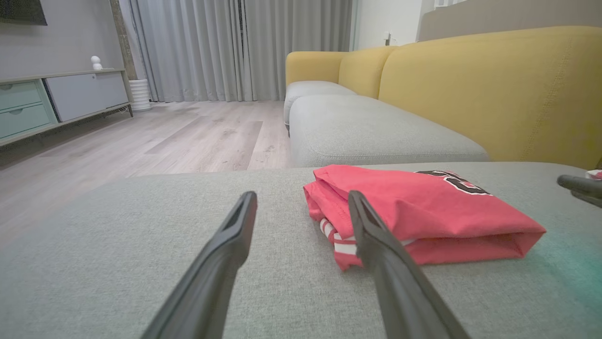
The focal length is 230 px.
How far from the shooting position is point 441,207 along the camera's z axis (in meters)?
0.227

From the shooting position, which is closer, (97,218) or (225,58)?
(97,218)

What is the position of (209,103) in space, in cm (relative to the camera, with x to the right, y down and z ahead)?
(-130.0, -108.2, 329.3)

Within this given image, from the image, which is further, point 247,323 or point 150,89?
point 150,89

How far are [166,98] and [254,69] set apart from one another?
139.2 cm

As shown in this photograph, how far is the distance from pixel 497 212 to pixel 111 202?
0.482 meters

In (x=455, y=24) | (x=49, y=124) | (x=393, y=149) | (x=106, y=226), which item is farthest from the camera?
(x=49, y=124)

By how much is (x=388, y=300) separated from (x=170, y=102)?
396.8 cm

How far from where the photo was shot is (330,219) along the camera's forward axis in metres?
0.205

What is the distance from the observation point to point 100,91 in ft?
6.608

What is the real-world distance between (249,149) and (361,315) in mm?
1509

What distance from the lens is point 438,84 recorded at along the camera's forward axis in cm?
94.6

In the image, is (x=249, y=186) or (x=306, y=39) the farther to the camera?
(x=306, y=39)

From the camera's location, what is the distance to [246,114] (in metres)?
2.642

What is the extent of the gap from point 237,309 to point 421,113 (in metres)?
1.157

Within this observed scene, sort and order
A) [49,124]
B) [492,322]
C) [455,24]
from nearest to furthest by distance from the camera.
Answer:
[492,322] → [455,24] → [49,124]

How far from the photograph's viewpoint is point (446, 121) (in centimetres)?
89.3

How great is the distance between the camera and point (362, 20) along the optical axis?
271.8 cm

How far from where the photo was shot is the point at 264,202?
1.018 ft

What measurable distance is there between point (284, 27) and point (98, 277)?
12.048ft

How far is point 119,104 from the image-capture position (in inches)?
89.68

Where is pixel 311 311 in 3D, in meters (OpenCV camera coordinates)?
(0.008, 0.103, 0.176)

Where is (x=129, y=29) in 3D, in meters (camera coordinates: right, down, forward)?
(-2.267, -1.980, 2.933)
